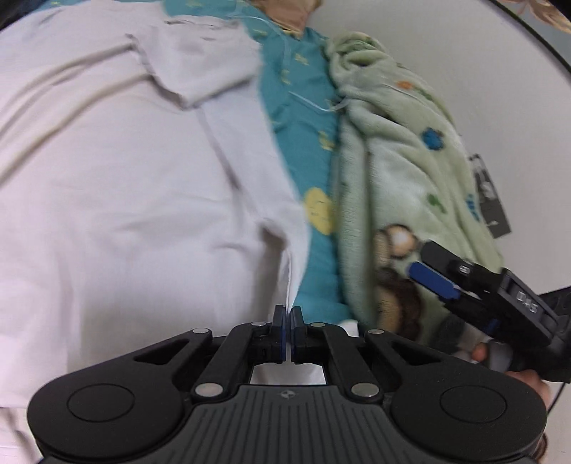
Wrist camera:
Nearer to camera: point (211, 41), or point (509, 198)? point (211, 41)
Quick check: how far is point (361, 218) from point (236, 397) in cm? roughly 33.6cm
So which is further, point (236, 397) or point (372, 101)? point (372, 101)
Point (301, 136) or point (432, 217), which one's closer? point (432, 217)
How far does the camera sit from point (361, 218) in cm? roughly 36.3cm
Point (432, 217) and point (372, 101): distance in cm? roughly 30.7cm
